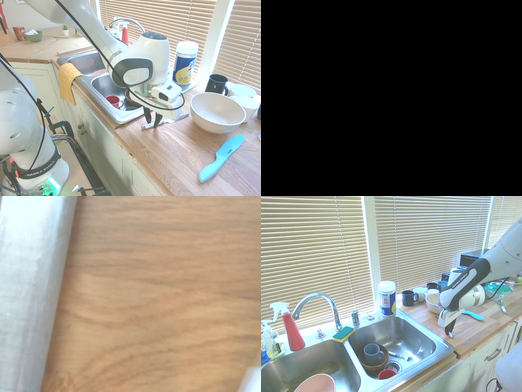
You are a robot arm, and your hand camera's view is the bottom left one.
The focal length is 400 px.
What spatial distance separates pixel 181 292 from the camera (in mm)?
151

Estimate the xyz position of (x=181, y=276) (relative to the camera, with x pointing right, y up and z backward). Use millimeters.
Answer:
(19, 7, -152)

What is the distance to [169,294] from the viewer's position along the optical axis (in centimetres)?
15.1

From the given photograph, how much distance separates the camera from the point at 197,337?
150 millimetres

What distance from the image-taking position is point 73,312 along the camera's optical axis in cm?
15.0

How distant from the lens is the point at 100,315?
0.492 ft

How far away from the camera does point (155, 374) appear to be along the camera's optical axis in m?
0.149

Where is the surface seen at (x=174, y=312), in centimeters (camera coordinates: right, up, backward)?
(1.6, -0.7, -15.1)

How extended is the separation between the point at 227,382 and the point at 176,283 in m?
0.041

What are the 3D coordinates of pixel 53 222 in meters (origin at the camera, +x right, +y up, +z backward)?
(-0.027, 0.025, -0.142)

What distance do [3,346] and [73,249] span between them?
43mm

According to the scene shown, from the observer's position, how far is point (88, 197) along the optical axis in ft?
0.502

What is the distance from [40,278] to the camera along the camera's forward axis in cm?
13.9

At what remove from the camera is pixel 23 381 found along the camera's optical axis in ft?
0.443

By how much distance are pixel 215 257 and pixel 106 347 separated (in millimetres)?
53

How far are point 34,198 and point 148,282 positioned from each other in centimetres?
5.1

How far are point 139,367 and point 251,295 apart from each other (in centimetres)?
5.0
